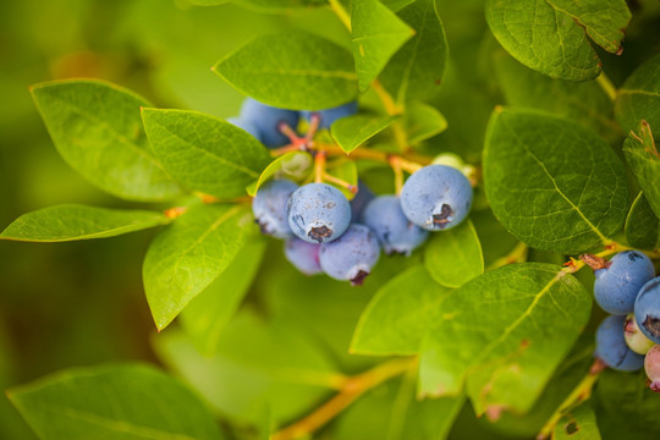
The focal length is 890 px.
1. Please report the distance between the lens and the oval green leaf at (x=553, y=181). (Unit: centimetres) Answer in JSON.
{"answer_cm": 16.5}
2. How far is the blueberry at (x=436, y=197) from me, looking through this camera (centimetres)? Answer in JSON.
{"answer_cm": 17.6}
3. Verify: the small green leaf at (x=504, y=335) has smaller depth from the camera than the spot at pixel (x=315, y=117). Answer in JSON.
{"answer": true}
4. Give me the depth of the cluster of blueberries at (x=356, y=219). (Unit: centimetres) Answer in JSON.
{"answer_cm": 19.4}
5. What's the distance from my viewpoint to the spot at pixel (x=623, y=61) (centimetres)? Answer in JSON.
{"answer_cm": 21.4}
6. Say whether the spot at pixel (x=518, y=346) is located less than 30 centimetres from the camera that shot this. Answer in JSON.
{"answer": true}
